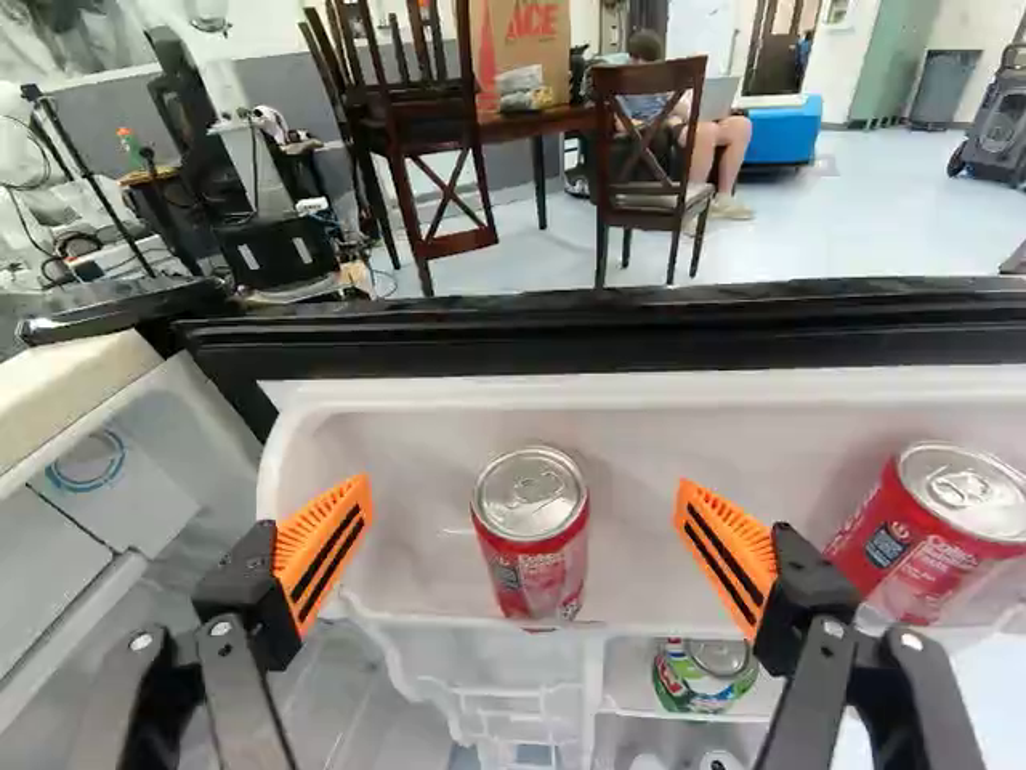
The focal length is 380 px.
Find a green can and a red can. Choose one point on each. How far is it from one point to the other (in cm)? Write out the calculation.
Green can: at (691, 682), depth ≈ 27.6 cm
Red can: at (534, 538), depth ≈ 16.1 cm
Gap in the image plane ≈ 18.8 cm
Depth gap = 27.6 − 16.1 = 11.5 cm
Total distance = √(gap in the image plane² + depth gap²) = √(18.8² + 11.5²) = 22.0 cm
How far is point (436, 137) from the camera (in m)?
1.564
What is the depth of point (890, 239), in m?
2.199
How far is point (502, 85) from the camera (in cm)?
176.1
